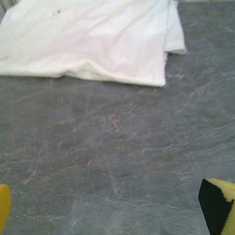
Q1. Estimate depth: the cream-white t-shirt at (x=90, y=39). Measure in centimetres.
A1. 28.8 cm

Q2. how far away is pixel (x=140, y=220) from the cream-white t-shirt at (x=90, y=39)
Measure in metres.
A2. 0.247 m

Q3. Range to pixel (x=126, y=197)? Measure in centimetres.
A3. 16.7 cm

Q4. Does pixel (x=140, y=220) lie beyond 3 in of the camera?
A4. Yes

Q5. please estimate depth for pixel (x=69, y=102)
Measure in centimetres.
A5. 23.8 cm

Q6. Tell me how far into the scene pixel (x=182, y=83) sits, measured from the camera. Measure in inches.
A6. 9.7 in

